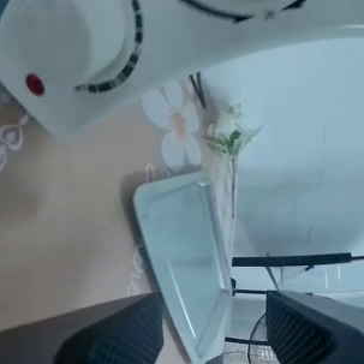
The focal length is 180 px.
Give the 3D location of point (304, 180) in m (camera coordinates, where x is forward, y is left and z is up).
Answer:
(0.611, -0.477, 0.015)

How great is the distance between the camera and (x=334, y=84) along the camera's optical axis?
1.092 feet

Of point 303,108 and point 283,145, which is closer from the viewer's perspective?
point 303,108

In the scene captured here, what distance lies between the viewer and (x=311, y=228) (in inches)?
34.03

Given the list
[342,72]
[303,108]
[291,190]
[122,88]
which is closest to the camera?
[122,88]

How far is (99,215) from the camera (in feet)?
0.513

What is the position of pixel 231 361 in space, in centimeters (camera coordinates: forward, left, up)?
(168.8, -58.1, -241.6)

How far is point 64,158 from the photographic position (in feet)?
0.449

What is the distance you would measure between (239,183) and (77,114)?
2.292 ft

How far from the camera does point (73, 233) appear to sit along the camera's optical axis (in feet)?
0.436

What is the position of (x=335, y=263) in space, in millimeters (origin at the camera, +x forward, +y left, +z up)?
(446, -525, -275)

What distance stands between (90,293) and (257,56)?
51.2 cm

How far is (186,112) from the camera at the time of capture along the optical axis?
1.102ft

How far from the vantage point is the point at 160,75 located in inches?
2.63

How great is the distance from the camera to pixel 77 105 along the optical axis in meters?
0.085

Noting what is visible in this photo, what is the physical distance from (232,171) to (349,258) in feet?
1.691

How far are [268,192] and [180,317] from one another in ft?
2.163

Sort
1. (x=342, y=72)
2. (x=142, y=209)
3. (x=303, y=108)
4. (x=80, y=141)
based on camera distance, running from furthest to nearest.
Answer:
(x=303, y=108)
(x=342, y=72)
(x=142, y=209)
(x=80, y=141)

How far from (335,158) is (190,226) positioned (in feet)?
1.876

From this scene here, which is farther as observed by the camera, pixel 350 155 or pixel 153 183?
pixel 350 155

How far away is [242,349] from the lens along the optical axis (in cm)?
172.6

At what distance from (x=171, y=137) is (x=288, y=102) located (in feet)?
1.173
